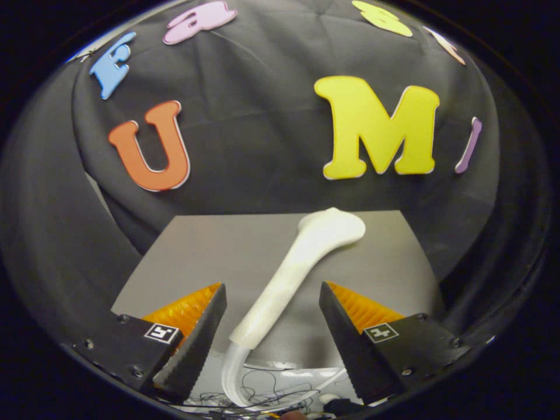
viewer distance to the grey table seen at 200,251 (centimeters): 26.2
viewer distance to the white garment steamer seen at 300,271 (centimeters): 18.0
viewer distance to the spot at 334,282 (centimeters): 19.8
